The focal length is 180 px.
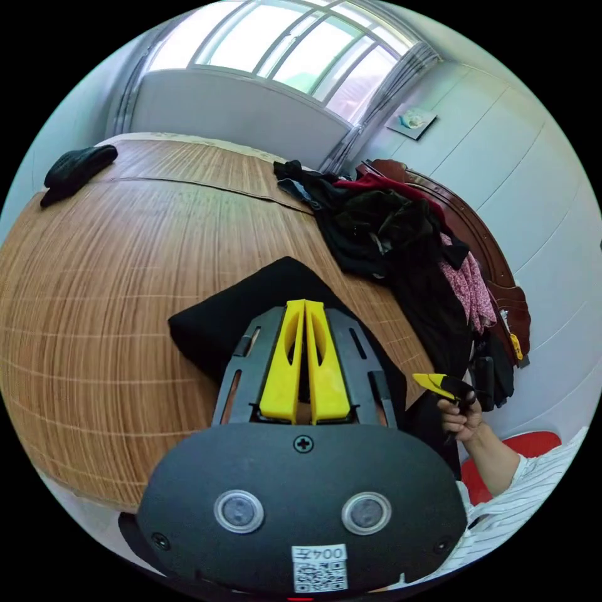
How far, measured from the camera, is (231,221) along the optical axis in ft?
1.340

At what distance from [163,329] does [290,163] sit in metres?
1.059

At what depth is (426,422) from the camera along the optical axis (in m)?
0.356

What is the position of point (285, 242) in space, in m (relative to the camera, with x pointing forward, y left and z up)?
(0.467, 0.053, 0.177)

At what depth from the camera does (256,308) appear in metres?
0.222

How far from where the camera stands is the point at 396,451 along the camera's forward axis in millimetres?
41

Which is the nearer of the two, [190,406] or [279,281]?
[190,406]

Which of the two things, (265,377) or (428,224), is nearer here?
(265,377)

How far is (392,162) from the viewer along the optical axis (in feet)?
4.479

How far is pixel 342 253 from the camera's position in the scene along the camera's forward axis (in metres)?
0.571

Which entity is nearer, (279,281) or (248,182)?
(279,281)

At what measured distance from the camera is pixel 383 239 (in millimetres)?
645

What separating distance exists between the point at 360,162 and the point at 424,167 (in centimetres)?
91.3

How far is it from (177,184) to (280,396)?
0.647 m

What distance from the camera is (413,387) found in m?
0.406

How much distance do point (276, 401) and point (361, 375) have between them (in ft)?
0.125

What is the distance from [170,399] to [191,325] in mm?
107

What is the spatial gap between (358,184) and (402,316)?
24.22 inches

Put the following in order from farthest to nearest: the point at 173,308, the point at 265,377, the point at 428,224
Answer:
the point at 428,224 → the point at 173,308 → the point at 265,377

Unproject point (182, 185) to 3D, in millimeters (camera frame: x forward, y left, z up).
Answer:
(392, 376, 375)

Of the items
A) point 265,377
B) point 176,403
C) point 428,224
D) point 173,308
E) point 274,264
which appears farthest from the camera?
point 428,224

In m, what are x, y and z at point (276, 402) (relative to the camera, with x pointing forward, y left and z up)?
(0.063, 0.011, -0.037)

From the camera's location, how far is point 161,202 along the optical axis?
32.0 cm
